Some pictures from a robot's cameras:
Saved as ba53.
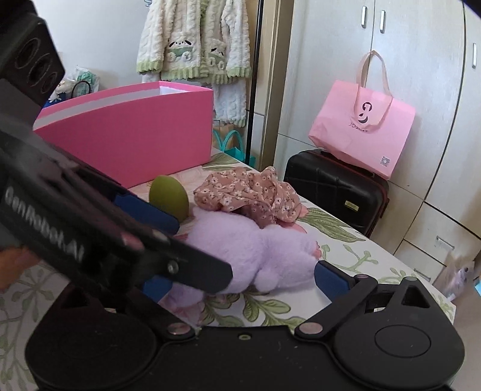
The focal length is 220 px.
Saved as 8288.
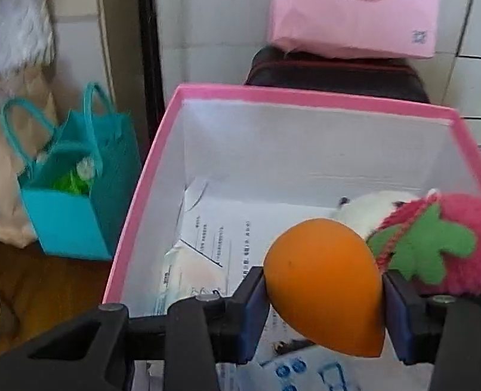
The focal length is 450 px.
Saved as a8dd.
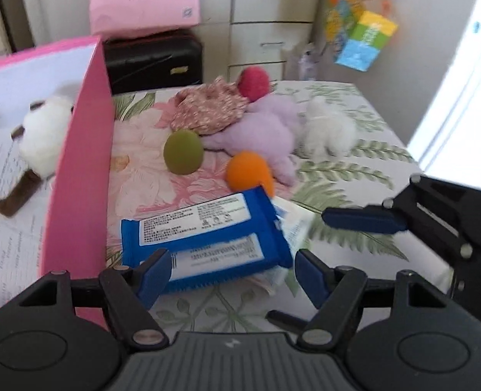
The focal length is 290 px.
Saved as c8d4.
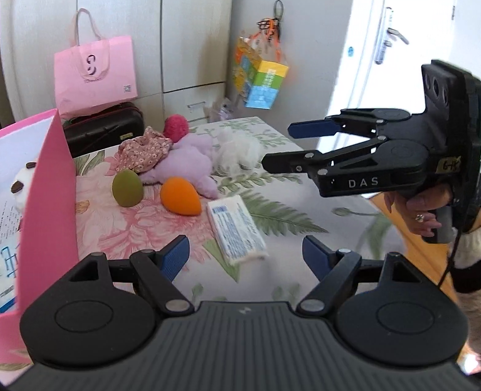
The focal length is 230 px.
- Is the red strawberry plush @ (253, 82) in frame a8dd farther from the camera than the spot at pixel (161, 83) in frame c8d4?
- no
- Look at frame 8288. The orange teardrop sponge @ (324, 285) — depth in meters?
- roughly 0.128 m
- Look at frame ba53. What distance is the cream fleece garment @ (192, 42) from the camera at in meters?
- roughly 0.767 m
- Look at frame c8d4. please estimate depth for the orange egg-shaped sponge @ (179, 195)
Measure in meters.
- roughly 0.251 m
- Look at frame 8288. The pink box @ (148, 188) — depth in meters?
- roughly 0.241 m
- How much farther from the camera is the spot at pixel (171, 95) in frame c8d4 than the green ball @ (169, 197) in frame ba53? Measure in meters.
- 0.775 m
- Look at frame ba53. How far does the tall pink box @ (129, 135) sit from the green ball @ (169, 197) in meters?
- roughly 0.100 m
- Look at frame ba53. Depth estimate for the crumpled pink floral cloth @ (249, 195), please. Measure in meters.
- roughly 0.191 m
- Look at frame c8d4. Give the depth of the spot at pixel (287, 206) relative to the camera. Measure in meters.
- roughly 0.293 m
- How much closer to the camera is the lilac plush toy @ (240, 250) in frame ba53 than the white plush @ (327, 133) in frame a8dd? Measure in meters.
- 0.143 m
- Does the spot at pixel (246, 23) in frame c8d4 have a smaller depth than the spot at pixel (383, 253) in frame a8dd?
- no
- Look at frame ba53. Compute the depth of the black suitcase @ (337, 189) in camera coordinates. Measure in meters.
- roughly 0.652 m
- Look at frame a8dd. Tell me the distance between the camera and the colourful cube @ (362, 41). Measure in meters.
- roughly 0.638 m
